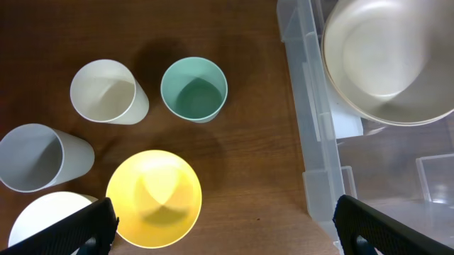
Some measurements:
Operator: How far is the glossy yellow bowl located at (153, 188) from the end effector fingertips? Reply in plain English.
Robot: Estimated at 10.4 inches.
Operator: Work out how far the mint cup located at (194, 81) is from the camera's viewpoint. Reply in plain English.
Robot: Close to 13.2 inches.
Operator: can u tell if the mint cup located at (194, 81) is left or right of gripper
Reply in plain English.
Robot: left
